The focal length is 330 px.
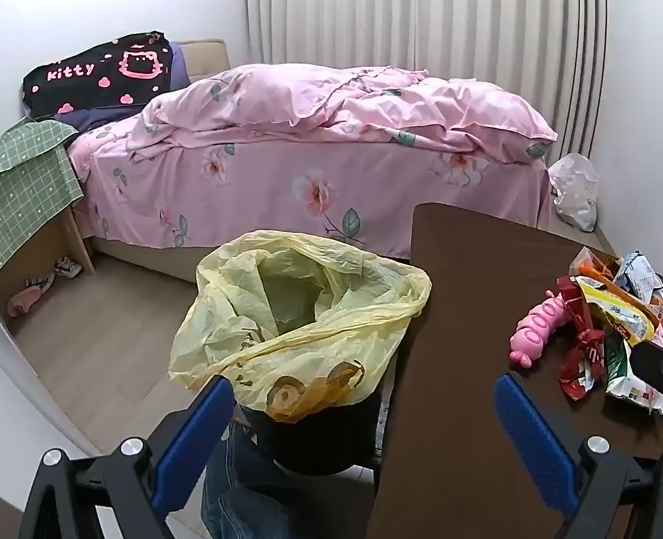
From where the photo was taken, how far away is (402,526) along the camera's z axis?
0.14 metres

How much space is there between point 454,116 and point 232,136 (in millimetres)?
506

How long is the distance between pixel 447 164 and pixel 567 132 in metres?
1.91

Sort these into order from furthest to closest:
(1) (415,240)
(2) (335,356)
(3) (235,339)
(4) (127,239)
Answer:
(4) (127,239) → (1) (415,240) → (3) (235,339) → (2) (335,356)

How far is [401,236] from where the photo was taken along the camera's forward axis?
68.1 centimetres

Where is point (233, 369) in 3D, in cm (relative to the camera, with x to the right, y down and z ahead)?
(-8.2, 8.1, 25.1)

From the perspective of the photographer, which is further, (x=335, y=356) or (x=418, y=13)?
(x=418, y=13)

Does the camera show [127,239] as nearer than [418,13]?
Yes

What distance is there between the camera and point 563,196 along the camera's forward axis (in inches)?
57.30

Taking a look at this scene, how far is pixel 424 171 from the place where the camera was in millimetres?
588

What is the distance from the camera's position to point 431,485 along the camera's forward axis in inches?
6.48

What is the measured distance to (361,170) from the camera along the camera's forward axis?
0.64m

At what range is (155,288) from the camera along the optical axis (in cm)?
117.9

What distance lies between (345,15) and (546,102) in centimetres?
155.3

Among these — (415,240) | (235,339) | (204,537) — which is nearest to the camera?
(235,339)

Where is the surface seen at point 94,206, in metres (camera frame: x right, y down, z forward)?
(-1.073, -0.299, 1.156)

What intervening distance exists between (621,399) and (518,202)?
430mm

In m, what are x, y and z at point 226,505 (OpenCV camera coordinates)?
(-0.141, 0.291, 0.314)

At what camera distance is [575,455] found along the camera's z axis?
0.05m

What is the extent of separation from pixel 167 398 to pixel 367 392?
0.80m

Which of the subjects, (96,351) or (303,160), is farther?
(96,351)

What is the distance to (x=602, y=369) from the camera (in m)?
0.21

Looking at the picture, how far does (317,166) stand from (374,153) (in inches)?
5.20
